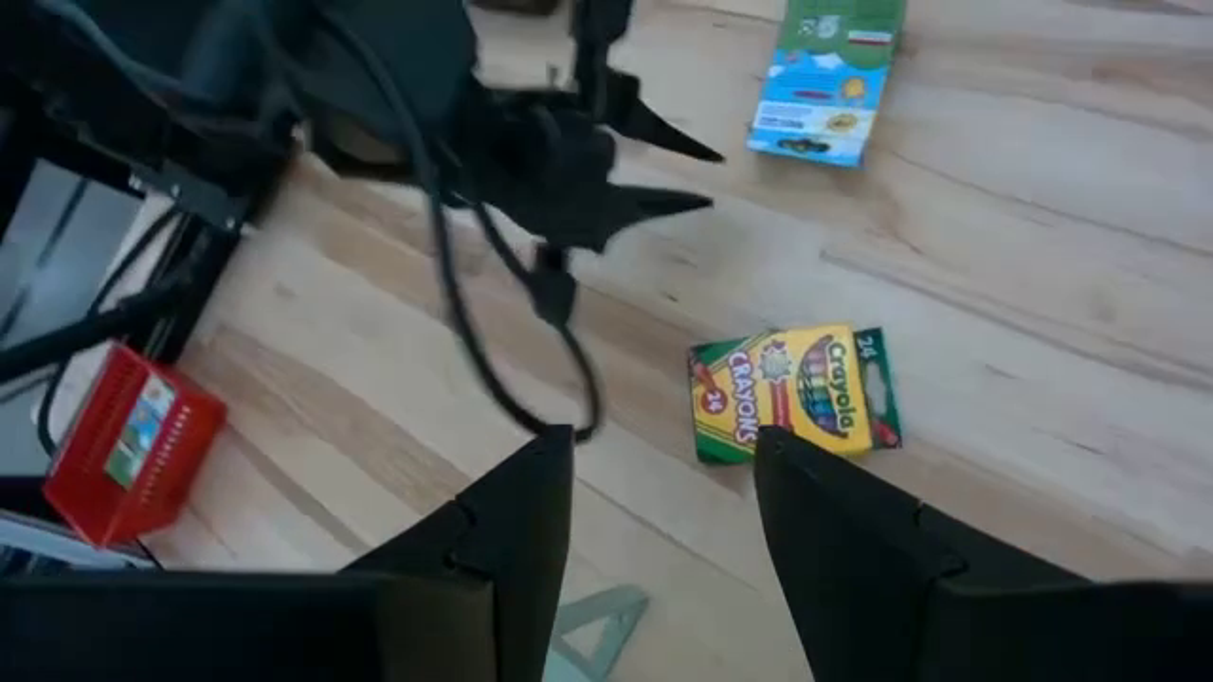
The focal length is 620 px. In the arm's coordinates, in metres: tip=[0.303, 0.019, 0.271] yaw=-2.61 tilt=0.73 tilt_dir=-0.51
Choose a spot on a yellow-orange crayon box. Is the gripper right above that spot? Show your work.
Yellow-orange crayon box: pixel (778, 377)
Going straight down, the gripper lands at: (821, 488)
Gap right in the image: about -0.016 m
Gap up in the image: about 0.062 m
Image right, in the arm's axes = (cos(yaw), sin(yaw)) = (cos(-2.61), sin(-2.61)) = (-0.862, -0.507)
Image up, in the arm's axes = (-sin(yaw), cos(yaw)) = (0.507, -0.862)
Move = gap right * image right + gap up * image up = -0.016 * (-0.862, -0.507) + 0.062 * (0.507, -0.862) = (0.045, -0.045) m
Target = tip + move = (0.303, 0.019) + (0.045, -0.045) = (0.348, -0.026) m
Distance to move = sqrt(0.045^2 + (-0.045)^2) = 0.064 m
Lined up (within 0.02 m)? 0.064 >= 0.02, so no
